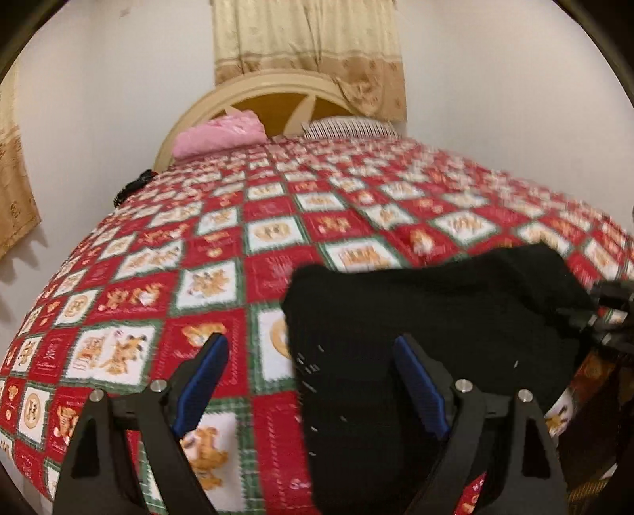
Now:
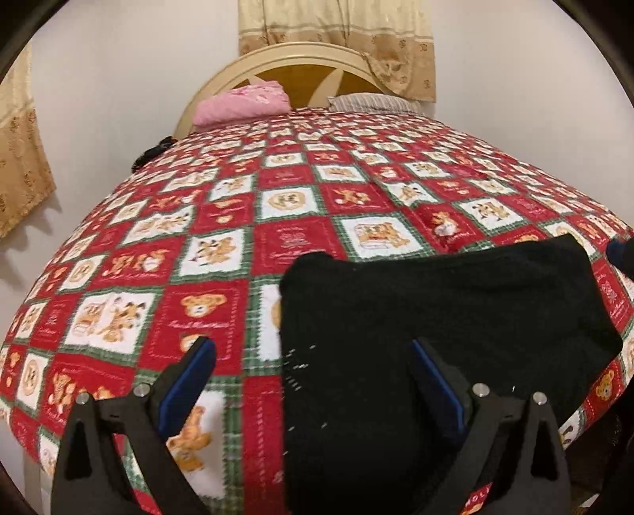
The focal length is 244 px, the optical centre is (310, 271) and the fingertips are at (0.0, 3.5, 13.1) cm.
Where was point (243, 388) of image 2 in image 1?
[253, 407]
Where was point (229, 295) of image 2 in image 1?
[229, 324]
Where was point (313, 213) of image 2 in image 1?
[298, 242]
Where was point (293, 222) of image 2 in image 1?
[281, 252]
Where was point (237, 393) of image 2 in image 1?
[248, 412]
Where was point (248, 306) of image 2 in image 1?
[248, 333]
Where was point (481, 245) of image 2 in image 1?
[457, 258]
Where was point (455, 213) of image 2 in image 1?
[431, 231]
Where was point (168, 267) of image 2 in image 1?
[165, 301]
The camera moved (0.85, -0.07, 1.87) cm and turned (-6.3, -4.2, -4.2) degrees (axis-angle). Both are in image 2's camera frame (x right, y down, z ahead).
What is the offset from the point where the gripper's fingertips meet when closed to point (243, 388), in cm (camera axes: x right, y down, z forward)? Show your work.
In image 1: (253, 407)
Lens distortion: too large to triangulate
Estimated depth ≈ 14.4 cm
Right of the camera ≈ -4.4 cm
Down from the camera ≈ 7.7 cm
From the fingertips = (right, down, depth) − fingertips = (-4.4, 7.7, 14.4) − (0.0, 3.5, 13.1) = (-4.4, 4.2, 1.3) cm
Between the fingers? no
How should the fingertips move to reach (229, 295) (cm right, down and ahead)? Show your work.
In image 1: (229, 324)
Lens distortion: too large to triangulate
Estimated depth ≈ 20.9 cm
Right of the camera ≈ -7.2 cm
Down from the camera ≈ 2.1 cm
From the fingertips = (right, down, depth) − fingertips = (-7.2, 2.1, 20.9) − (0.0, 3.5, 13.1) = (-7.2, -1.4, 7.8) cm
Between the fingers? no
